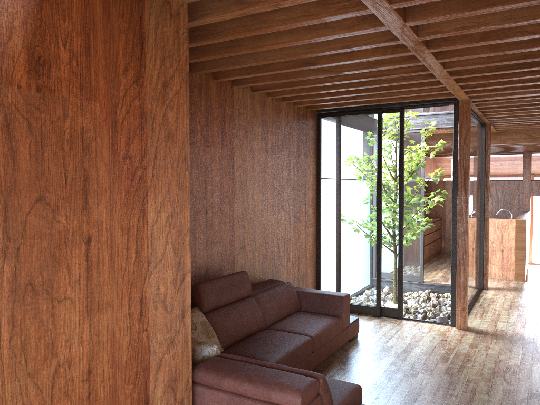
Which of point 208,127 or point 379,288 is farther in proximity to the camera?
point 379,288

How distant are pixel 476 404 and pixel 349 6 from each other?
2620 mm

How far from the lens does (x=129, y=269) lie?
1.90m

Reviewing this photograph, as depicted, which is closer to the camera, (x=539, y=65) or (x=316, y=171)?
(x=539, y=65)

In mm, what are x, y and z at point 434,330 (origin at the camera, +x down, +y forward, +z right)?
(1255, 4668, 1569)

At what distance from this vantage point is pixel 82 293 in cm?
170

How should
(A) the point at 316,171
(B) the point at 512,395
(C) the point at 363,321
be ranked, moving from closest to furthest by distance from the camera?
(B) the point at 512,395 → (C) the point at 363,321 → (A) the point at 316,171

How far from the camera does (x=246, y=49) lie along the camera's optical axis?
2.91m

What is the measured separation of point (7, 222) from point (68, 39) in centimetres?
67

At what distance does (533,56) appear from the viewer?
312cm

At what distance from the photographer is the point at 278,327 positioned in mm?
3772

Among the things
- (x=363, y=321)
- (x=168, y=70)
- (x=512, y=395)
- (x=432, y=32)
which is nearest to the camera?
(x=168, y=70)

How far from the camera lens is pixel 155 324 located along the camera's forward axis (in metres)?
2.03

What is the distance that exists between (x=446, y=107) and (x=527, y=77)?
123 inches

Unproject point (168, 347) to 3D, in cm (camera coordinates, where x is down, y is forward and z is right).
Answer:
(64, 210, -49)

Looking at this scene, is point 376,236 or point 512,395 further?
point 376,236

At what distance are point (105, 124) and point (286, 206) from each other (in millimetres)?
3152

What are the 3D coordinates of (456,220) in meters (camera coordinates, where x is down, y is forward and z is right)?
(0.16, 4.74, 1.82)

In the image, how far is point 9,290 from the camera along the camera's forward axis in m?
1.47

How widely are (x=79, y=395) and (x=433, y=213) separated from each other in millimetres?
9311

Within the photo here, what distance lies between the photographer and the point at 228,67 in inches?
131

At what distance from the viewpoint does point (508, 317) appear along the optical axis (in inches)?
203

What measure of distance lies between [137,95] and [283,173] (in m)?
2.92
